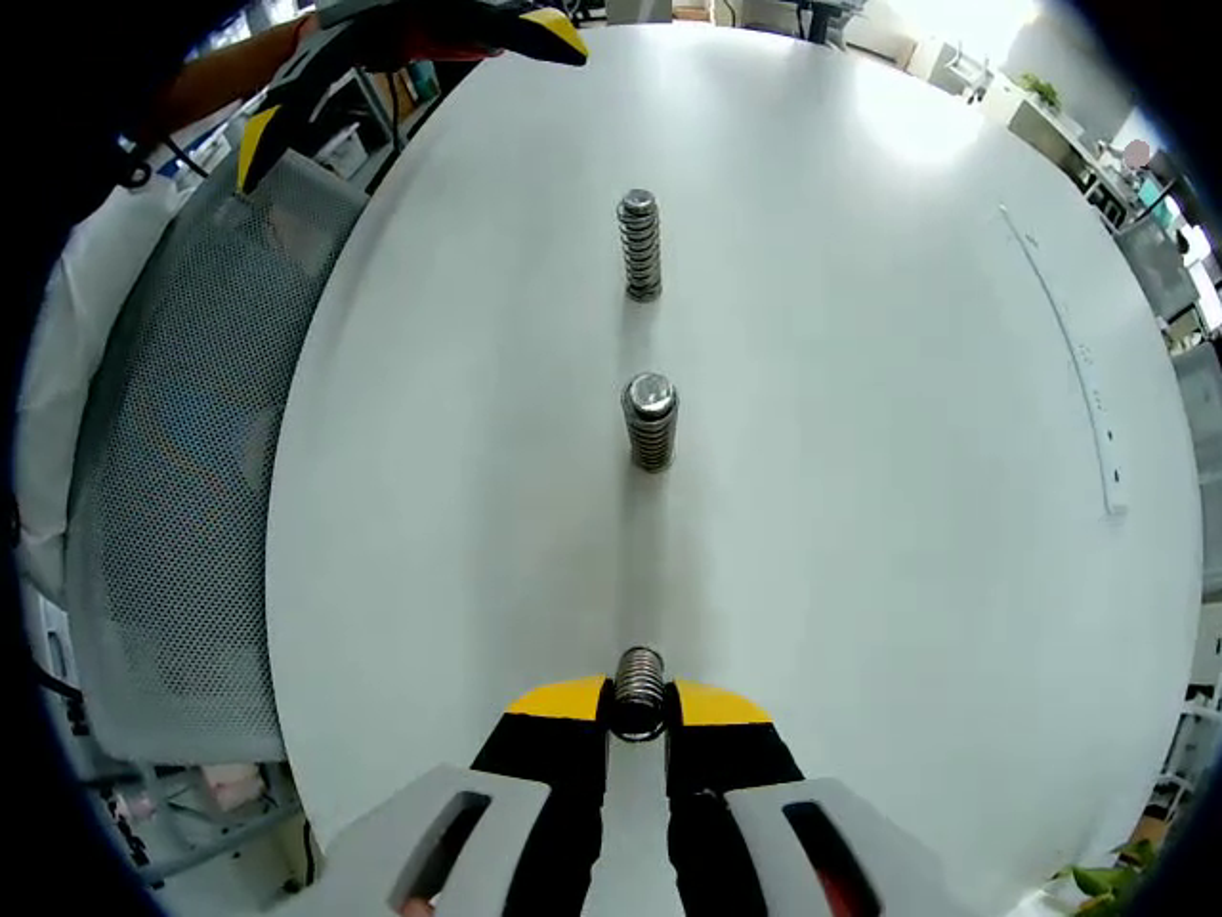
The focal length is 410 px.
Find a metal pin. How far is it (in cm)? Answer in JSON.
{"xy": [652, 400], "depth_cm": 10.3}
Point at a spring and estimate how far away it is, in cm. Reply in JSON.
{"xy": [638, 205], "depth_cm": 11.9}
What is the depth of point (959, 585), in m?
0.140
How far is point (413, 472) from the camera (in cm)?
16.7
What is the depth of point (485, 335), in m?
0.178
